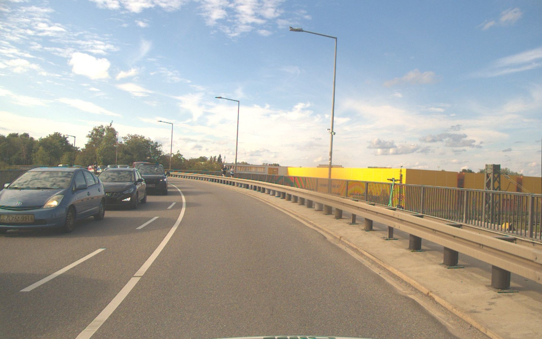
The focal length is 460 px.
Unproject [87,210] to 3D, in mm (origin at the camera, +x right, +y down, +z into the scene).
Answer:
(-4873, 1072, 11848)

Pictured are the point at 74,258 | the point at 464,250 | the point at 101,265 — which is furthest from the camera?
the point at 74,258

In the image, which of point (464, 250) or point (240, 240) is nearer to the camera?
point (464, 250)

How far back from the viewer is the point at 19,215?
9969mm

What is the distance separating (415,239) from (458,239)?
1933 mm

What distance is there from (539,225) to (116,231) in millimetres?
9282

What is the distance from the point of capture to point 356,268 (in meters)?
7.02

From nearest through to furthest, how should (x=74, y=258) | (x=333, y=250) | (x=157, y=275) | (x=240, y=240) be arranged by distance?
(x=157, y=275) < (x=74, y=258) < (x=333, y=250) < (x=240, y=240)

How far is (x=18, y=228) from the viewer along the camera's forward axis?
9908 millimetres

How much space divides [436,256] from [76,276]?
5.53 meters

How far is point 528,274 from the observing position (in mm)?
4537

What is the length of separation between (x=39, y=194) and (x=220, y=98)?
4007 cm

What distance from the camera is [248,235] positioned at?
1049cm

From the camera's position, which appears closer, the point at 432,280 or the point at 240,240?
the point at 432,280

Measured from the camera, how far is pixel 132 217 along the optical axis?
1416cm

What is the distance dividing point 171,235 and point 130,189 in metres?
7.03

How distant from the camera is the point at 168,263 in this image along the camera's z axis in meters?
7.30

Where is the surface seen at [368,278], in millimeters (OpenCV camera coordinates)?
(1314, 1506, 6458)

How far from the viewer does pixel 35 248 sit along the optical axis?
849cm

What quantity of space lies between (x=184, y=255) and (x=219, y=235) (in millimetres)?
2494

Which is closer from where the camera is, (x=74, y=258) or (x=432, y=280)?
(x=432, y=280)

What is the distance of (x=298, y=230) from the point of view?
37.3 feet

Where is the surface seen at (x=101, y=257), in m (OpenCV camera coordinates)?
(-2.97, 1.47, 7.76)
